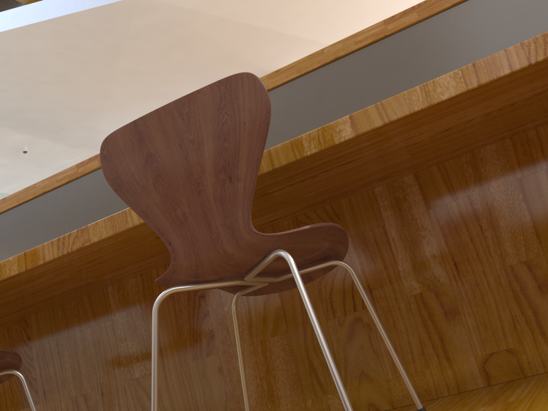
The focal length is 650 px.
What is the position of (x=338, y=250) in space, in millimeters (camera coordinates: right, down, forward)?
(139, 97, 1386)

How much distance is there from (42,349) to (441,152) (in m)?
1.47

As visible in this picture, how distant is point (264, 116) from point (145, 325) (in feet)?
3.53

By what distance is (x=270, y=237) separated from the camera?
1.17 meters

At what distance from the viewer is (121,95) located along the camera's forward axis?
8.50m

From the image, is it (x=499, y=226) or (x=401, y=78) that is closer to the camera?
(x=499, y=226)

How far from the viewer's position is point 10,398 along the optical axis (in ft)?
7.36

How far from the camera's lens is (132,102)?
347 inches

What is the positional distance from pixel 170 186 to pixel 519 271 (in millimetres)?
868

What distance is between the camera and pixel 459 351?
5.22 feet

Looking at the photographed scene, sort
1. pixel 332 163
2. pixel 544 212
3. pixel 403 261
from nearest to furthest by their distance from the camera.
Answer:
pixel 332 163, pixel 544 212, pixel 403 261

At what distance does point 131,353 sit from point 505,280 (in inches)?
45.0

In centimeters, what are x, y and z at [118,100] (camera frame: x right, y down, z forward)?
(-206, -140, 868)

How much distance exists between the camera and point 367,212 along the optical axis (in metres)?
1.74

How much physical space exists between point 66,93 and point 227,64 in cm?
226

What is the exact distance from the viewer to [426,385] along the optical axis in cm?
162

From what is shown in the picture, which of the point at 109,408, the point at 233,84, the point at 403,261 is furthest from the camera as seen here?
the point at 109,408

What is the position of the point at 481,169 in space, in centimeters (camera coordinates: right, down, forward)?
(52, -9, 162)

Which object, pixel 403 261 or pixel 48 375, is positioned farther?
pixel 48 375

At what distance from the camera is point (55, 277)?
181 centimetres

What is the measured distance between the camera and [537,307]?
152 cm

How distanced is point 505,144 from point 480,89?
1.42 ft

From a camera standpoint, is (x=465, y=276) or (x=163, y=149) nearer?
(x=163, y=149)
